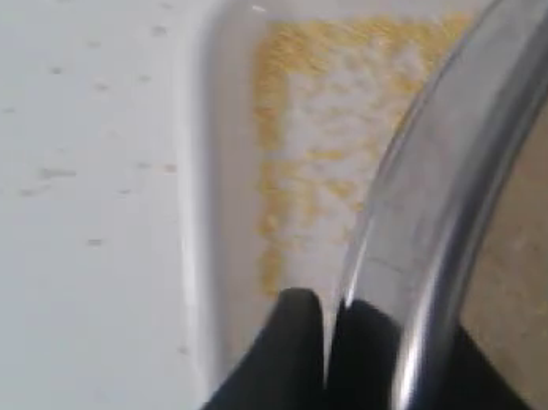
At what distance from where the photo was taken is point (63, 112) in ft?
0.682

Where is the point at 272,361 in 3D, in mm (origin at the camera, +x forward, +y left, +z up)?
(95, 0, -19)

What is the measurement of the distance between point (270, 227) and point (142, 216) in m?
0.034

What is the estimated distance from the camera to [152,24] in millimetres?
210

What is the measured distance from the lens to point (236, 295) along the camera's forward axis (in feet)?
0.687

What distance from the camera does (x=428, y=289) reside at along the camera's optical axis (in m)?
0.087

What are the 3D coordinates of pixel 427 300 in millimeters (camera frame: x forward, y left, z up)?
(87, -17, -11)

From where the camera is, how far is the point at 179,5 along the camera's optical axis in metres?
0.210

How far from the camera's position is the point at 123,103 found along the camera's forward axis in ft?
0.687

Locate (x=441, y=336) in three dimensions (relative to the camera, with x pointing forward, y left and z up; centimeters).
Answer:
(8.7, -1.9, -1.5)

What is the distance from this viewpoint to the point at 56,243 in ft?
0.683

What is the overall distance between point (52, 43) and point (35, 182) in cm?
3.6

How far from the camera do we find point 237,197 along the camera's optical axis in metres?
0.209

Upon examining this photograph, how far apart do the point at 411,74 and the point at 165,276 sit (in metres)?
0.088

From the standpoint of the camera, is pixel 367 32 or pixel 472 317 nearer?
pixel 472 317

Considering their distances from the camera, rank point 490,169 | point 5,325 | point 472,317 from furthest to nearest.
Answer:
point 5,325 > point 472,317 > point 490,169

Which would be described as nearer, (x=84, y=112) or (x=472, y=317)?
(x=472, y=317)

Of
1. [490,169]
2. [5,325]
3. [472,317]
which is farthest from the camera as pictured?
[5,325]

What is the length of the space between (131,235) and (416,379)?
135 millimetres

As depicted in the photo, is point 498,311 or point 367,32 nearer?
point 498,311

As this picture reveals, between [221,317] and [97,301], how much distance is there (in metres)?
0.032

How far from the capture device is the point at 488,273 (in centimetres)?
13.1

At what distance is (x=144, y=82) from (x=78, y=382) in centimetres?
7.9
